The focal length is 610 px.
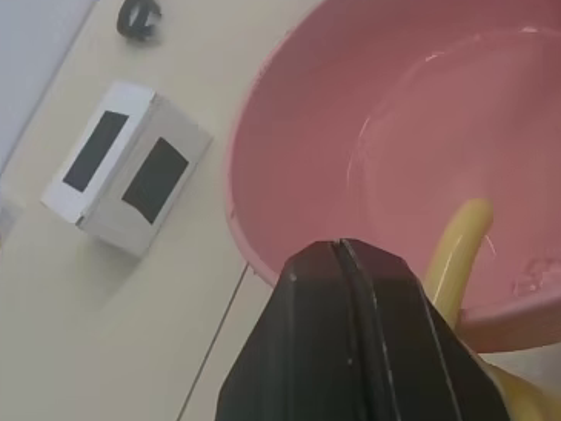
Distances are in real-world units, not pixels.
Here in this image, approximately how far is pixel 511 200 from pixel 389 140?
4.7 centimetres

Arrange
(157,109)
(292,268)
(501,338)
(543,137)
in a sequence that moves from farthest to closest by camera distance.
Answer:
(157,109), (543,137), (501,338), (292,268)

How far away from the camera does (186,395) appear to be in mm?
339

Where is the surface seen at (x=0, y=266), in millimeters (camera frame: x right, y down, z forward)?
(-247, 50, 538)

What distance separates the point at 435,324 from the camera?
0.069 meters

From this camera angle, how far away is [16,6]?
61.5 centimetres

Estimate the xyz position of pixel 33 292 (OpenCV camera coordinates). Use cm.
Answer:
(-19.7, 6.6, 48.6)

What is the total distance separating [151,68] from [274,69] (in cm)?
35.4

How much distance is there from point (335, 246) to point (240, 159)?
101 millimetres

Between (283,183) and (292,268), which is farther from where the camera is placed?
(283,183)

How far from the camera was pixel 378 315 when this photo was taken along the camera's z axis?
0.219 feet

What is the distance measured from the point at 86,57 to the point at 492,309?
23.49 inches

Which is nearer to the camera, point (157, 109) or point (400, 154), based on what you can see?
point (400, 154)

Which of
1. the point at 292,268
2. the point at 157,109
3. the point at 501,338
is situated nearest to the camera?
the point at 292,268

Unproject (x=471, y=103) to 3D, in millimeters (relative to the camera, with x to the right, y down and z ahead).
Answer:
(62, -35, 196)

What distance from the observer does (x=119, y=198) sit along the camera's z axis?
38.3 cm

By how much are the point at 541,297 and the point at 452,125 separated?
108 mm

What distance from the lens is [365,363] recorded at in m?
0.064

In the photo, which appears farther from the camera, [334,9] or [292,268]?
[334,9]

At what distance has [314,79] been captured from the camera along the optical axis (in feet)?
0.670

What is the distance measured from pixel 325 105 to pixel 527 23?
0.070 metres

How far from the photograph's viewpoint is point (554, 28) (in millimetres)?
186

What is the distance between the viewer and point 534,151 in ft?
0.592
